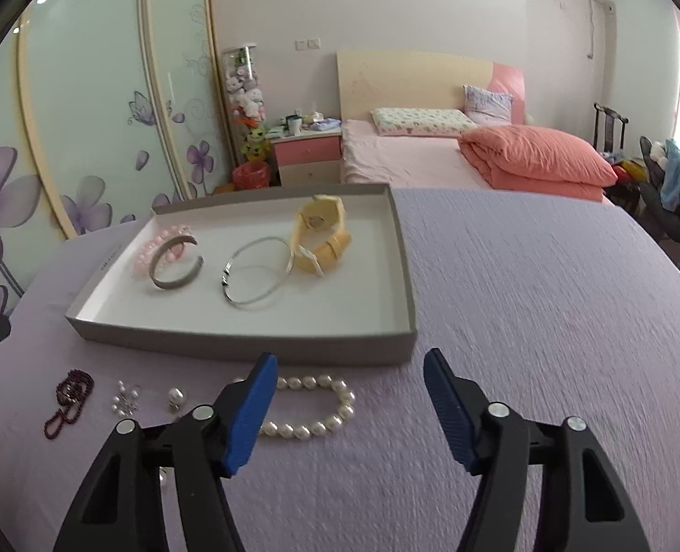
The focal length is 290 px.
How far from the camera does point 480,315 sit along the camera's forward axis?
20.0 centimetres

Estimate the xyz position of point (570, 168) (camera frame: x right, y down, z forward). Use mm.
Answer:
(964, -463, 843)

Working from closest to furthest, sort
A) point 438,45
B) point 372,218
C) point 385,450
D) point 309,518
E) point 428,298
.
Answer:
point 309,518 < point 385,450 < point 428,298 < point 372,218 < point 438,45

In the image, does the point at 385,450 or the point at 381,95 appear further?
the point at 381,95

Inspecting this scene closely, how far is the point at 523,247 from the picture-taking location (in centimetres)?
25.9

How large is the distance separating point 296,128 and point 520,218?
1.782 metres

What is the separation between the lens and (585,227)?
28.7 centimetres

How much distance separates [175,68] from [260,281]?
171.4 centimetres

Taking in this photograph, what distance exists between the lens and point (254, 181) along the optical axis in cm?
177.2

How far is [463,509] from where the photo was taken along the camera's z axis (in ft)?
0.335

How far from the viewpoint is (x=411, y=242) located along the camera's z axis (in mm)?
277

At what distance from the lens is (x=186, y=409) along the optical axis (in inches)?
6.21

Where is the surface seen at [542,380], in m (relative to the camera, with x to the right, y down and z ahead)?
(0.139, 0.072, 0.151)

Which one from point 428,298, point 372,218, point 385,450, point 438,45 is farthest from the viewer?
point 438,45

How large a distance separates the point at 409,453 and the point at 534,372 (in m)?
0.105

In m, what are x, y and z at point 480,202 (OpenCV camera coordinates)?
(0.183, -0.098, 0.334)

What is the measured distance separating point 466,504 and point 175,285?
290 millimetres

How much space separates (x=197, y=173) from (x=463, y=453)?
1.845 metres

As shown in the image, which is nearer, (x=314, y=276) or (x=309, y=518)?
(x=309, y=518)

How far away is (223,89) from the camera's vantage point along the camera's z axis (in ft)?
5.488

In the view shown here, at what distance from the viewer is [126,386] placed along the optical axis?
16.9 cm

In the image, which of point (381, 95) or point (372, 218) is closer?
point (372, 218)

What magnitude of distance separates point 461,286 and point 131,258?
37.5 cm
